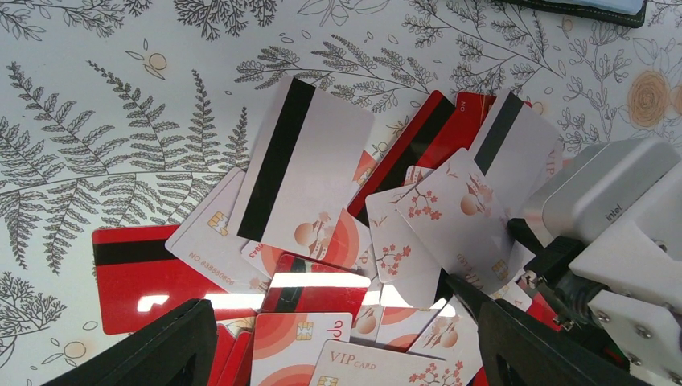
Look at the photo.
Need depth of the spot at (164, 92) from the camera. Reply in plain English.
Relative to the camera, the spot at (164, 92) sits at a depth of 16.2 centimeters.
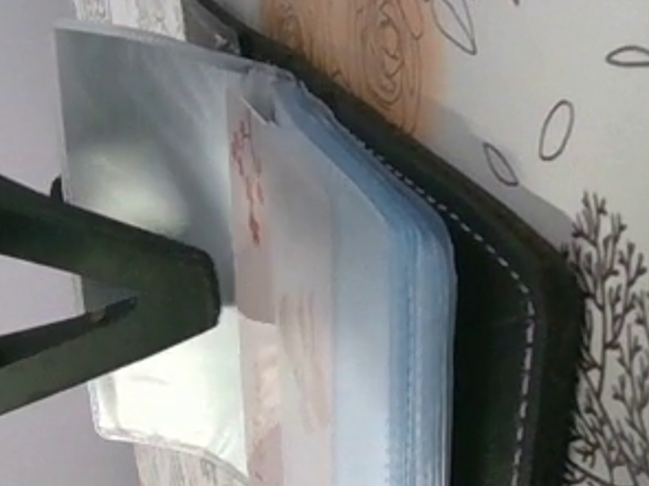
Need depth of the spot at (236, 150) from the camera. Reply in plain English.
Relative to the camera, the spot at (236, 150) sits at a depth of 17.5 centimeters.
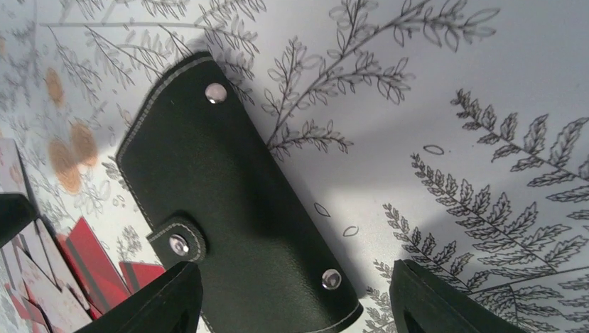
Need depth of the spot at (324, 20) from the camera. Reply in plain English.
Relative to the camera, the spot at (324, 20) sits at a depth of 8.9 centimeters.
